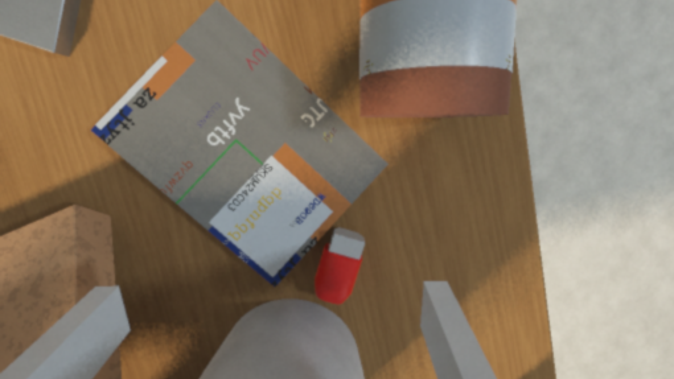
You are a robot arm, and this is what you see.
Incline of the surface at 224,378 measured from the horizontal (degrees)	87
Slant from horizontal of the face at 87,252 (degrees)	90
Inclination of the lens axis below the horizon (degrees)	80
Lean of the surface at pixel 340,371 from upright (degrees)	4
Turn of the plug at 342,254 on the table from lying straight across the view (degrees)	73
